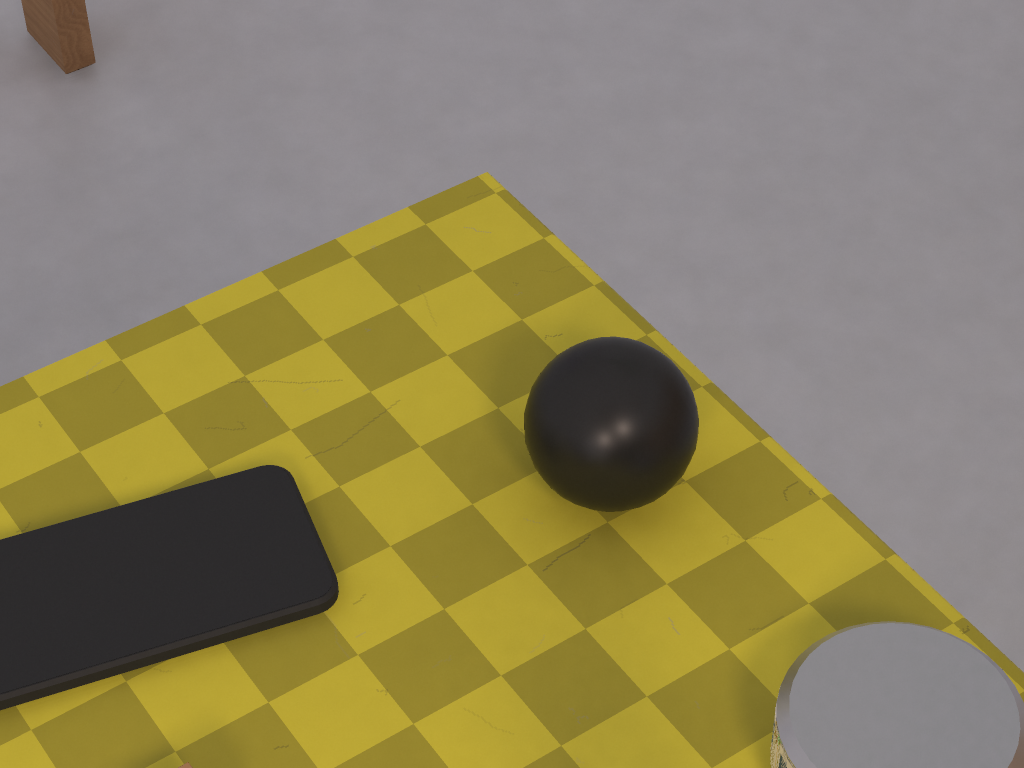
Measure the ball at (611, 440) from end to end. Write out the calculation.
Physical size: about 6.5 cm
Edge pixels: (611, 337), (611, 511)
Apparent size = 511 - 337 = 174 px
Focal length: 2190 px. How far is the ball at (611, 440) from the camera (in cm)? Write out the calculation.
Distance from the camera = focal length * physical size / apparent size = 2190 * 6.5 / 174 = 81.8 cm
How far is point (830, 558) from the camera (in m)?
0.828
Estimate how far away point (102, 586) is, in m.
0.811
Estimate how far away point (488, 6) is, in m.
2.415
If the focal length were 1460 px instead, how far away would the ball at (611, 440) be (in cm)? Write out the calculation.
Distance from the camera = focal length * physical size / apparent size = 1460 * 6.5 / 174 = 54.5 cm
